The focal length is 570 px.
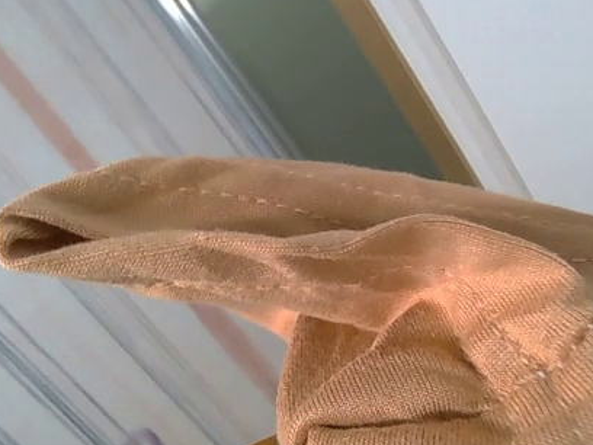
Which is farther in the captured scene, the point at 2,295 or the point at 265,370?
the point at 265,370

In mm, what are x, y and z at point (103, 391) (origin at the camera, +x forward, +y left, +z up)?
(747, 252, -222)

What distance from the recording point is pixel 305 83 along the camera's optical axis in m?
0.92

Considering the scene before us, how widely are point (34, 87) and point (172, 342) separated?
0.38 metres

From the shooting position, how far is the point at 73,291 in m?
0.74

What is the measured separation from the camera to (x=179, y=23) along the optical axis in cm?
84.1

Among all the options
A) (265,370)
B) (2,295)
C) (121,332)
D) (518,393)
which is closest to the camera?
(518,393)

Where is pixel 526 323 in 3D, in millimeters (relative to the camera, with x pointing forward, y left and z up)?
(67, -28, -12)

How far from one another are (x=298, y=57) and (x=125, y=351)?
20.01 inches

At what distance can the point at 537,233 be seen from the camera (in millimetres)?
85

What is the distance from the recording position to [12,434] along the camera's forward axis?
0.69 m

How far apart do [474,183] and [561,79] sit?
8.17 inches

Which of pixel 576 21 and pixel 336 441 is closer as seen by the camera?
pixel 336 441

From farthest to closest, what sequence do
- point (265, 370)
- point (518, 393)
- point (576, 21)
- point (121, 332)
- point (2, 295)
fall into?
point (265, 370) > point (121, 332) > point (2, 295) > point (576, 21) > point (518, 393)

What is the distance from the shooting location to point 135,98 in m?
0.81

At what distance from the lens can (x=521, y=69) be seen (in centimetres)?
62.8

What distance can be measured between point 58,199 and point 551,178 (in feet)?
2.31

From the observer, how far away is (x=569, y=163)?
2.170 ft

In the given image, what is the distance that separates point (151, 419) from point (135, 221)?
0.76 m

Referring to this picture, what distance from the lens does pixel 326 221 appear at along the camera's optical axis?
0.09m

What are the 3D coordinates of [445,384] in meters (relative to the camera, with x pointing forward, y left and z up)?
(0.069, -0.018, -0.020)

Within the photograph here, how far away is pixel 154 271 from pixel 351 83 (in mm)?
883

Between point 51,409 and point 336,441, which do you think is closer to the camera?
point 336,441
